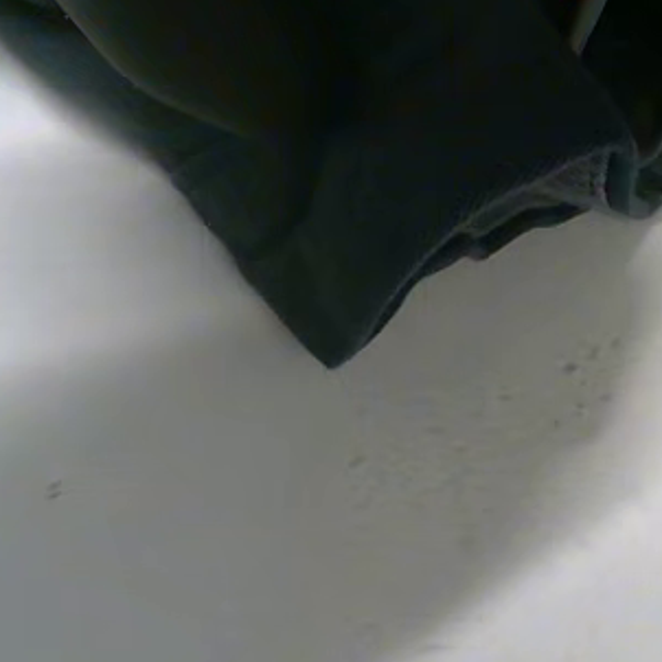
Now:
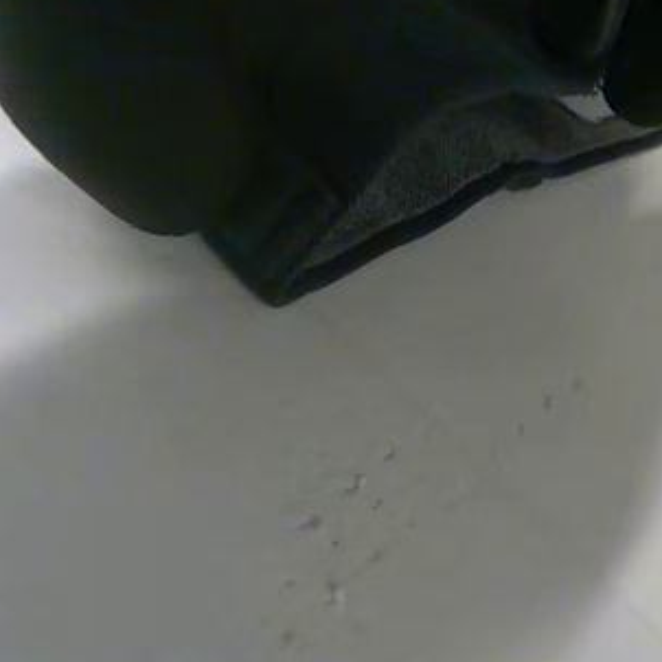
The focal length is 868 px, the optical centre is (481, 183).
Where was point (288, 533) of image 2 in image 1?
[554, 369]
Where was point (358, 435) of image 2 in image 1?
[597, 325]
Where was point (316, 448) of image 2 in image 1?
[572, 326]
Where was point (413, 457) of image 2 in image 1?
[629, 348]
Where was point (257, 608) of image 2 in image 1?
[537, 403]
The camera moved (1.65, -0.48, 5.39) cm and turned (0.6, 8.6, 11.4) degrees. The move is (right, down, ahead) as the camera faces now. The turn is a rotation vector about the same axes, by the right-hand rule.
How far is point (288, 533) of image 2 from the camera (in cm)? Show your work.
In image 1: (554, 369)
Lens distortion: small
Without the rotation = (554, 369) rotated by (-0.6, -8.6, -11.4) degrees = (461, 372)
Parallax in x = 461 - 288 = 173 px
Pixels from centre = 461 - 481 = -20 px
Depth = (focal length × move right - pixels from centre × move ahead) / parallax = (868 × 1.65 - (-20) × 5.39) / 173 = (1432.2 - (-107.8)) / 173 = 1540 / 173 = 8.9 cm
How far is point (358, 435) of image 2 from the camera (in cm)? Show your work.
In image 1: (597, 325)
Lens distortion: small
Without the rotation = (597, 325) rotated by (-0.6, -8.6, -11.4) degrees = (493, 320)
Parallax in x = 493 - 358 = 135 px
Pixels from centre = 493 - 481 = 12 px
Depth = (focal length × move right - pixels from centre × move ahead) / parallax = (868 × 1.65 - 12 × 5.39) / 135 = (1432.2 - 64.68) / 135 = 1367.52 / 135 = 10.1 cm
